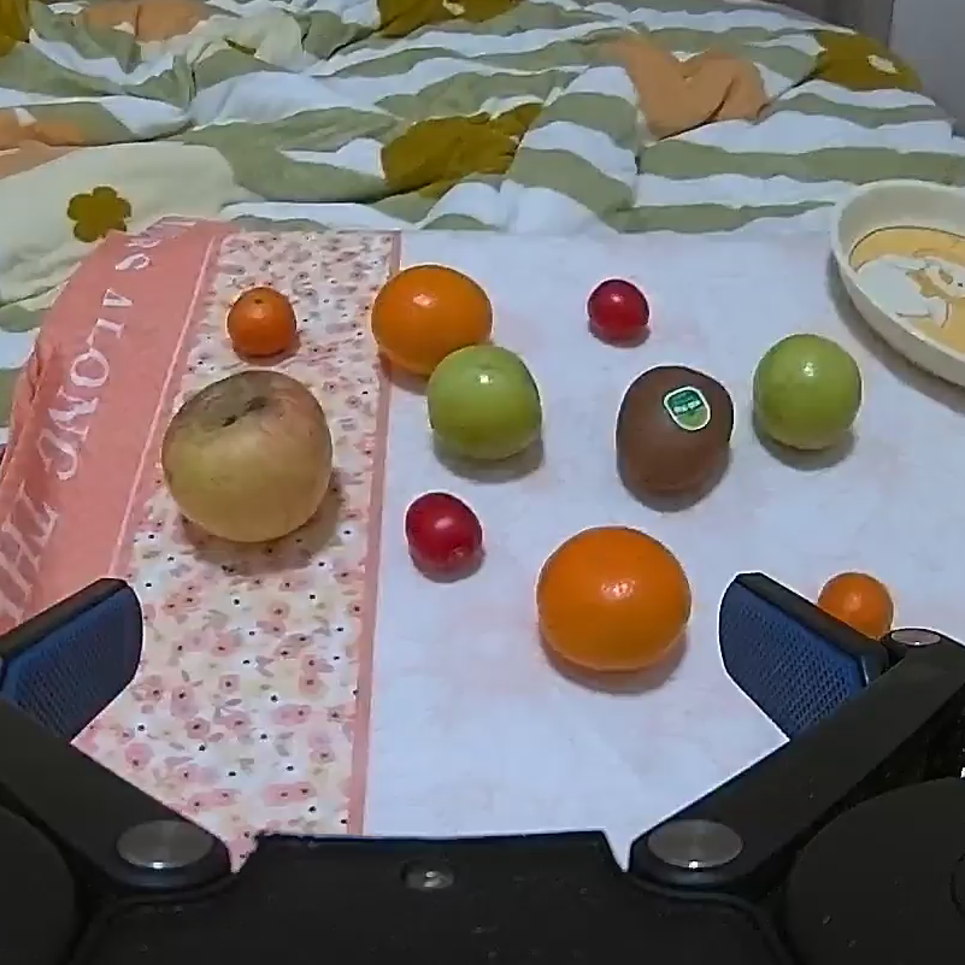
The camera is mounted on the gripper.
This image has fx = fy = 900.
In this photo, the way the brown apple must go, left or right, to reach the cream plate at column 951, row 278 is right.
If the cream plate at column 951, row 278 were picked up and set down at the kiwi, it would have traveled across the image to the left.
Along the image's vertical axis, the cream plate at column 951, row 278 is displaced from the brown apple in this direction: up.
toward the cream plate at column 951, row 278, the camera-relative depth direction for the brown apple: farther
